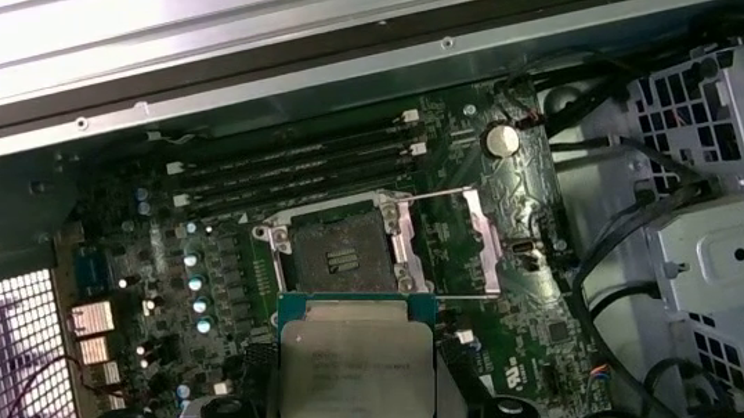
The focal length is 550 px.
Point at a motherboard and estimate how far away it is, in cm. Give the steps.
Location: (425, 193)
Edges: (74, 319), (567, 244)
Size in pixels = √((567 − 74)² + (319 − 244)²) = 499 px
Real size ≈ 29.9 cm
Depth = focal length × real size / size in pixels = 550 × 29.9 / 499 = 33.0 cm
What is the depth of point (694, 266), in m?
0.259
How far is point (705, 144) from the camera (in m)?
0.293
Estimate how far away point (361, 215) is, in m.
0.341
